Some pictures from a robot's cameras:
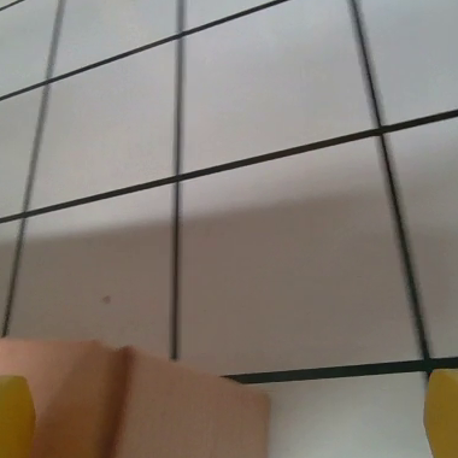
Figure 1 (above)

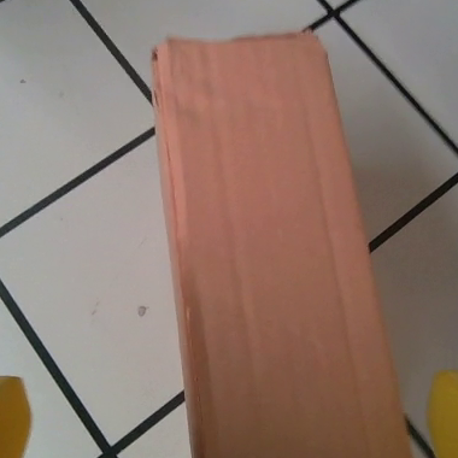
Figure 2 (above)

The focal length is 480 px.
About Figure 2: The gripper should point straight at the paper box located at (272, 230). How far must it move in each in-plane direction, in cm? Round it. 1 cm right, then 3 cm up.
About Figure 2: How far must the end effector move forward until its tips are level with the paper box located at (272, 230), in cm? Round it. ~2 cm.
